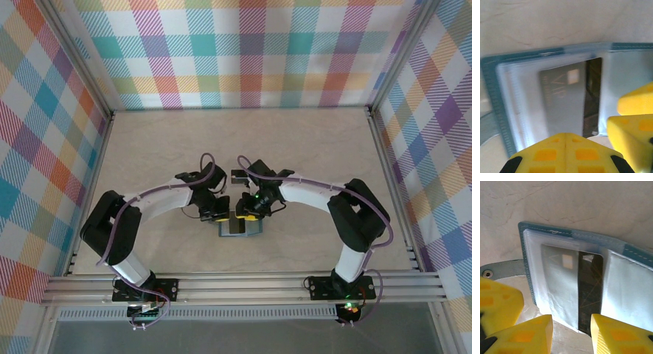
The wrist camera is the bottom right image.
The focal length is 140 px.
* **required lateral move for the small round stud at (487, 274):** left
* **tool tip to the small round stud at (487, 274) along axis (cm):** 6.3
